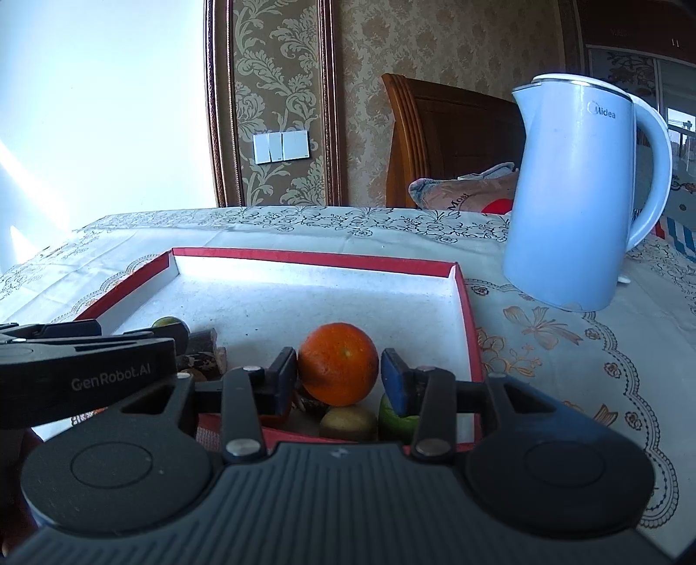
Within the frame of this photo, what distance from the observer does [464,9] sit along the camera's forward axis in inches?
43.11

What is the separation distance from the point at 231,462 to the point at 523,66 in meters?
2.246

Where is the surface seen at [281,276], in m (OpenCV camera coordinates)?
(-0.058, 0.002, 0.325)

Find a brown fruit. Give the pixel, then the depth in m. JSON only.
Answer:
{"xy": [348, 423], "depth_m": 0.152}

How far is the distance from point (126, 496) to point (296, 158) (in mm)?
1005

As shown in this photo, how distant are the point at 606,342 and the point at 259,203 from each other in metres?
0.929

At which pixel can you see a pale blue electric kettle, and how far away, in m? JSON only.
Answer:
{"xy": [574, 196], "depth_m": 0.239}

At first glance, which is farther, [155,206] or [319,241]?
[155,206]

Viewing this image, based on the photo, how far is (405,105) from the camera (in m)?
1.040

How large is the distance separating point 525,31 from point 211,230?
220.9 cm

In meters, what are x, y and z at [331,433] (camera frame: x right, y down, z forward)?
(-0.004, 0.081, 0.151)

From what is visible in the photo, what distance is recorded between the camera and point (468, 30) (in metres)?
1.155

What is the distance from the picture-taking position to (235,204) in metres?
0.903

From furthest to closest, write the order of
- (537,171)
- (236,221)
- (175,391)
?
(236,221)
(537,171)
(175,391)

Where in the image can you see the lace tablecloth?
[565, 347]

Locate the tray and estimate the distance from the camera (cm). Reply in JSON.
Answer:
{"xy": [472, 347], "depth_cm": 19.0}

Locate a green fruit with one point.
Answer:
(389, 420)

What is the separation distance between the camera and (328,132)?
0.978m

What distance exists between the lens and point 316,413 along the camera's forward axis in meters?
0.173

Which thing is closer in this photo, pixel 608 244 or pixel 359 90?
pixel 608 244

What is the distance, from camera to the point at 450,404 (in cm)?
7.2

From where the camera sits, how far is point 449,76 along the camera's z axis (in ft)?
3.949
